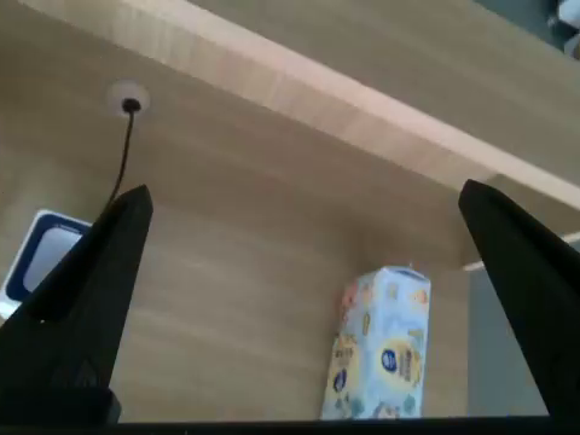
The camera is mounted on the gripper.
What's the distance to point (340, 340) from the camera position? 54 cm
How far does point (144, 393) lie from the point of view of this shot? 45 cm
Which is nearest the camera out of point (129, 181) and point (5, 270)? Point (5, 270)
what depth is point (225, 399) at 48 cm
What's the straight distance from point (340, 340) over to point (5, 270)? 42 cm
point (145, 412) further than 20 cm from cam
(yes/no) Yes
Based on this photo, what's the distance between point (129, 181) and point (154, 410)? 28 cm
